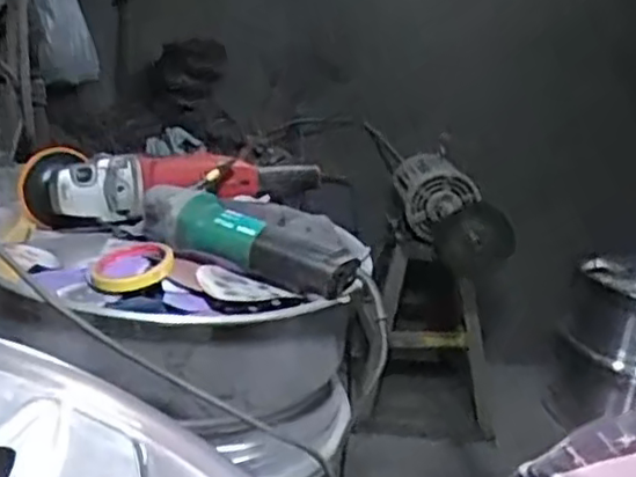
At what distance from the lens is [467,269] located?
6.309 ft

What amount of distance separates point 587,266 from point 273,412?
1.610 metres

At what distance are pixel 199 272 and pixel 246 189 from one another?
261 mm

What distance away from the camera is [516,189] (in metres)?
2.300

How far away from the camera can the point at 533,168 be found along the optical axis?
2283 millimetres

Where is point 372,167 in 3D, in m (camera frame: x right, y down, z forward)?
(0.139, -0.188, 2.004)

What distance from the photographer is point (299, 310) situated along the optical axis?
2.581 ft

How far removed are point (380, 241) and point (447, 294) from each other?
1.176ft

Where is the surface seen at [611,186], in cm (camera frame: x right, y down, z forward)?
(86.8, -15.6, 236.4)

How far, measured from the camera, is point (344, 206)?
1988 millimetres

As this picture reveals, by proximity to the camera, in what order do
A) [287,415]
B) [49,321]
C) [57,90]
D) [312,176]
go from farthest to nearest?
[57,90]
[312,176]
[287,415]
[49,321]

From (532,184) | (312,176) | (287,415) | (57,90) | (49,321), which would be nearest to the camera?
(49,321)

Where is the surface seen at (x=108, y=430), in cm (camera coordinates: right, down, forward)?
(-12.5, 11.4, 44.0)

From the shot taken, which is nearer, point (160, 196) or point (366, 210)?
point (160, 196)

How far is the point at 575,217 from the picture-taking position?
238.6 centimetres

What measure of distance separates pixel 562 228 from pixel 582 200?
100 millimetres

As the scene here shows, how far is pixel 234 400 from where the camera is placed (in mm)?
770

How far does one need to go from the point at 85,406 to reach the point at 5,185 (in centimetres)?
81.8

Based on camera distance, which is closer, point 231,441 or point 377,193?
point 231,441

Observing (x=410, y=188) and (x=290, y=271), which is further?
(x=410, y=188)

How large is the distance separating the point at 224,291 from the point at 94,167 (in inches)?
10.74

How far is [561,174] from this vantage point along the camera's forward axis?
232.2cm

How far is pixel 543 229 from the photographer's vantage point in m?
2.360
